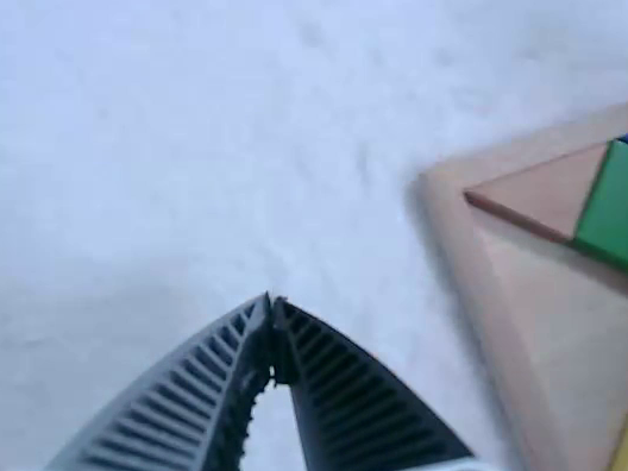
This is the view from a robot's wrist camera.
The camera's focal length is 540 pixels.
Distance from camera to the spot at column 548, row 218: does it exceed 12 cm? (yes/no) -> Yes.
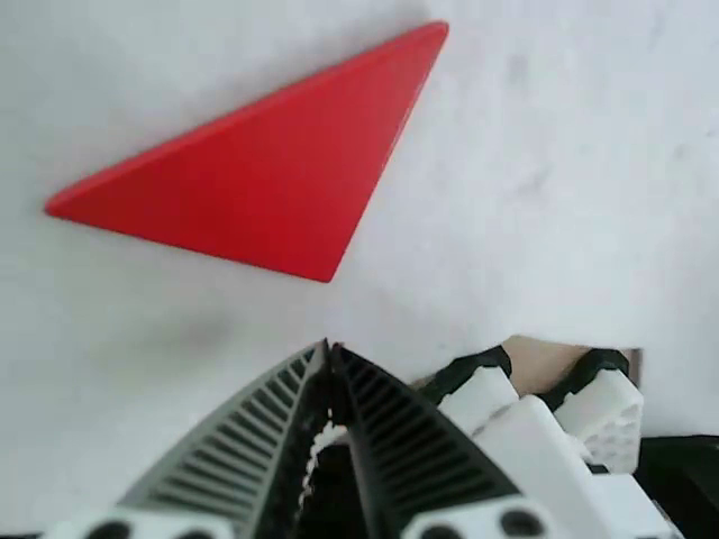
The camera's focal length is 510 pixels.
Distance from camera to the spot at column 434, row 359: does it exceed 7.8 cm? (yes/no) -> Yes.
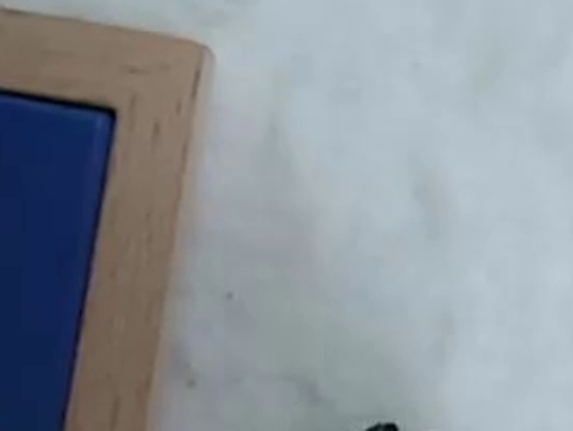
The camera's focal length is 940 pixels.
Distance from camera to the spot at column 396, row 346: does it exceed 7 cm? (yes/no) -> Yes.
